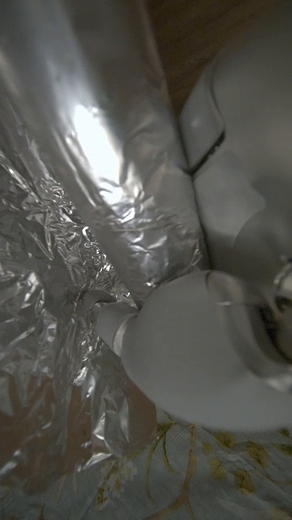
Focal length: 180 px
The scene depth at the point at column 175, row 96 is 14.9 centimeters.
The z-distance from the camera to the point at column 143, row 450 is 37.3 centimeters.
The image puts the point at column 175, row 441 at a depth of 36.5 centimeters.
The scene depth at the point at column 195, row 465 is 33.0 centimeters.
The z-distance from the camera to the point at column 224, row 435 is 34.7 centimeters.
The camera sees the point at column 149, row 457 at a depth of 36.1 centimeters.
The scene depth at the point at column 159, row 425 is 39.3 centimeters.
